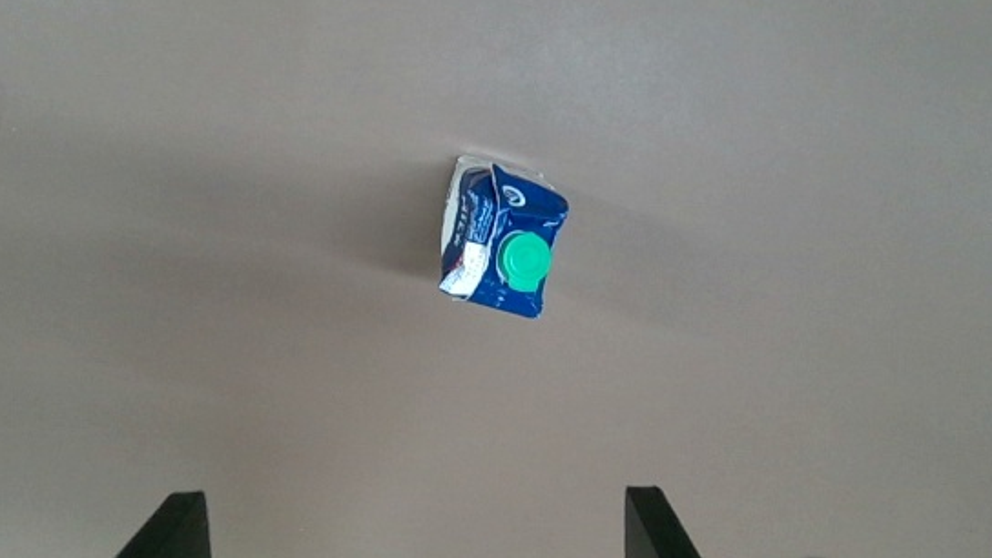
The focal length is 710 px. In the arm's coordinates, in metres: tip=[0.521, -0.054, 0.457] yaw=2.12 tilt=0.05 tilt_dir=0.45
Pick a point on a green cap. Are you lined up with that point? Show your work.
Green cap: at (526, 258)
Going straight down, the gripper lands at: (445, 254)
Gap right in the picture ≈ 0.049 m
Gap up in the picture ≈ 0.006 m
Picture right, in the arm's axes = (cos(yaw), sin(yaw)) = (cos(2.12), sin(2.12)) = (-0.522, 0.853)
Picture up, in the arm's axes = (-sin(yaw), cos(yaw)) = (-0.853, -0.522)
Move = gap right × picture right + gap up × picture up = 0.049 × (-0.522, 0.853) + 0.006 × (-0.853, -0.522) = (-0.031, 0.039) m
Goal = tip + move = (0.521, -0.054) + (-0.031, 0.039) = (0.490, -0.015) m
Length of the move = √((-0.031)² + 0.039²) = 0.050 m
Lined up (within 0.02 m)? 0.050 ≥ 0.02, so no
